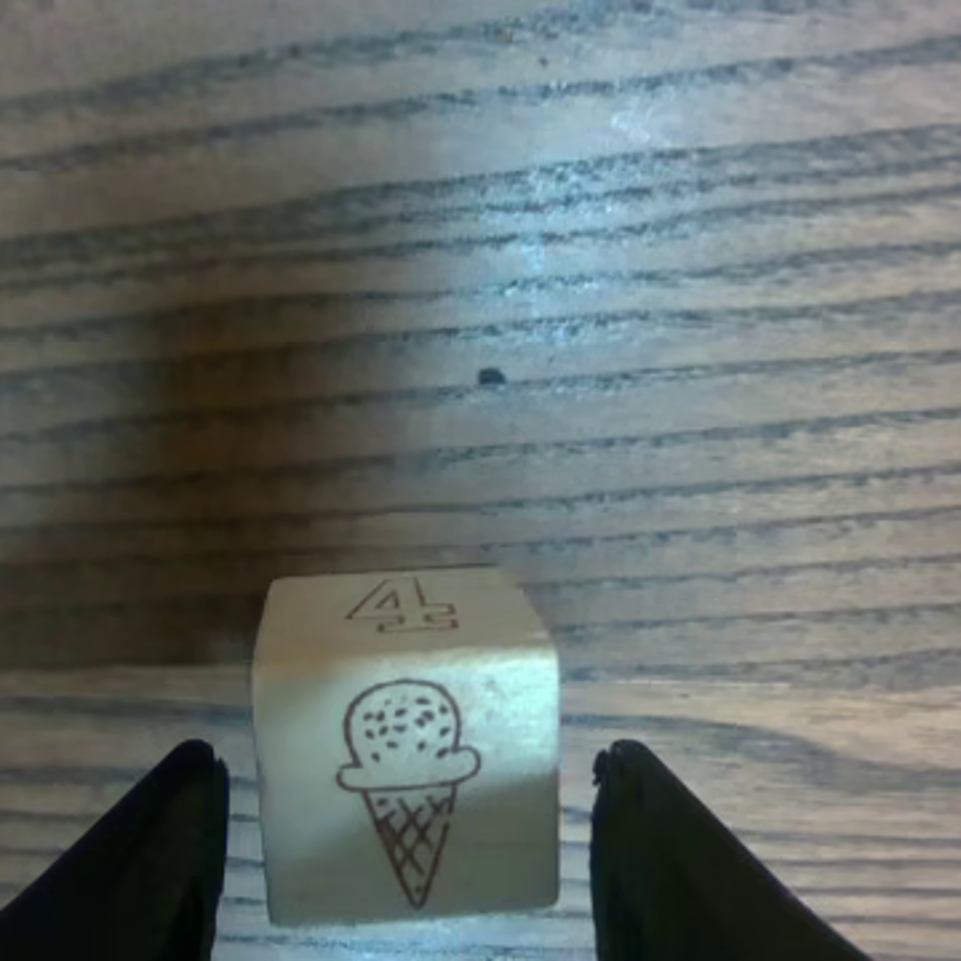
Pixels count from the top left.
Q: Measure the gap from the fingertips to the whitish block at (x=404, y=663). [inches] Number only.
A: 0.8
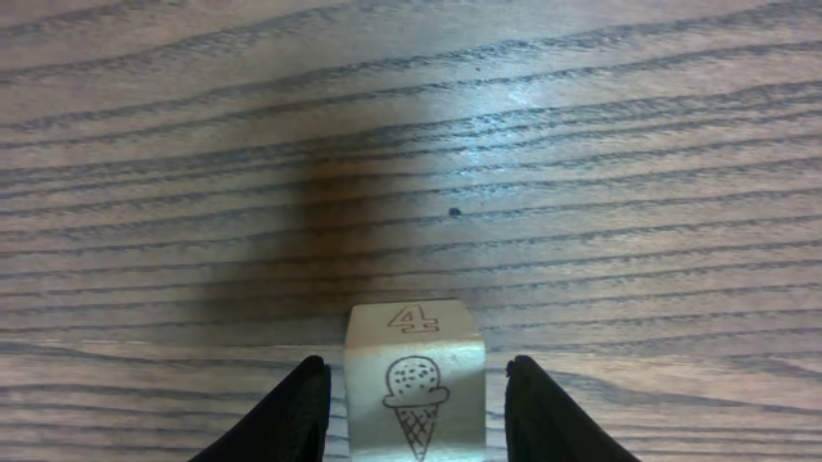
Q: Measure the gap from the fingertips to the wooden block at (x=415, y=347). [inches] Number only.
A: 0.5
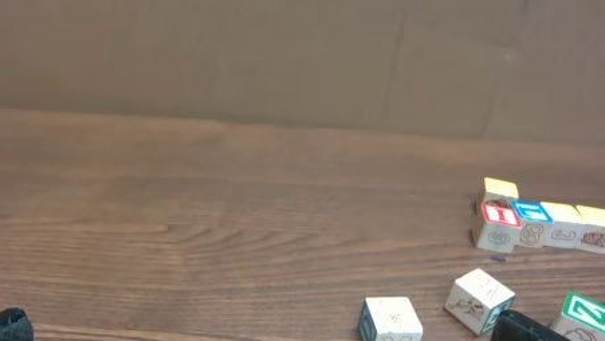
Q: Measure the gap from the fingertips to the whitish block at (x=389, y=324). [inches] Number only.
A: 8.2
